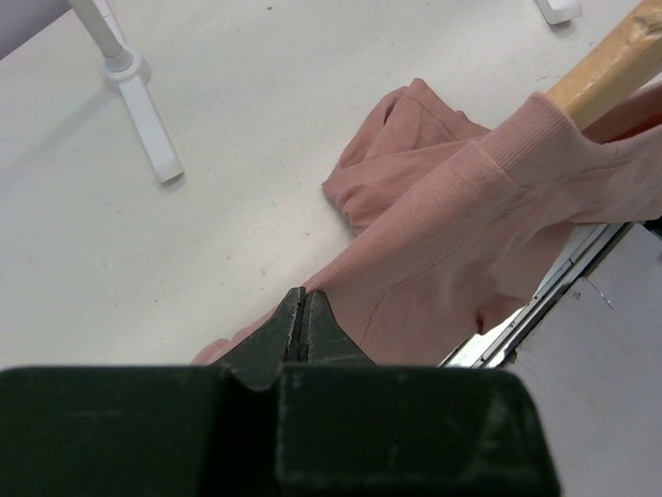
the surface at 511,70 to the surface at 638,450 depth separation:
0.122 m.
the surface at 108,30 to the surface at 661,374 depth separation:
0.073 m.
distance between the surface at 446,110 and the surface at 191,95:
0.325 m.
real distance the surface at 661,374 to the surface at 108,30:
0.713 m.
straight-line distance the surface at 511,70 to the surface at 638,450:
0.442 m.
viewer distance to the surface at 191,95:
0.532 m.
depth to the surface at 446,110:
0.467 m.
